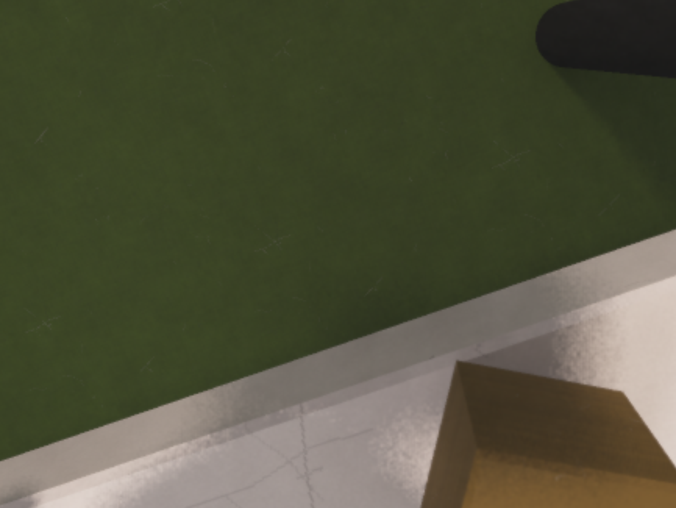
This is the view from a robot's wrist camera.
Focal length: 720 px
1. Please report the distance between the lens and the cube seen at (x=542, y=482). No need to be exact.
12 centimeters
2. Depth of the spot at pixel (x=426, y=271) from the viewer? No need to be exact.
109 centimeters
3. Distance from the cube seen at (x=542, y=482) to the spot at pixel (x=124, y=264)? No need to be exact.
106 centimeters
4. I'd like the distance from the camera to the spot at pixel (x=214, y=375). No need to be exact.
116 centimeters
5. Length of the straight line joining the spot at pixel (x=370, y=380) and the spot at pixel (x=551, y=438)? No need to be exact.
4 centimeters
6. Need to know if the spot at pixel (x=370, y=380) is further from the camera than the spot at pixel (x=551, y=438). True or false?
true
7. Estimate how far from the lens the spot at pixel (x=124, y=264) is. No need to be exact.
112 centimeters
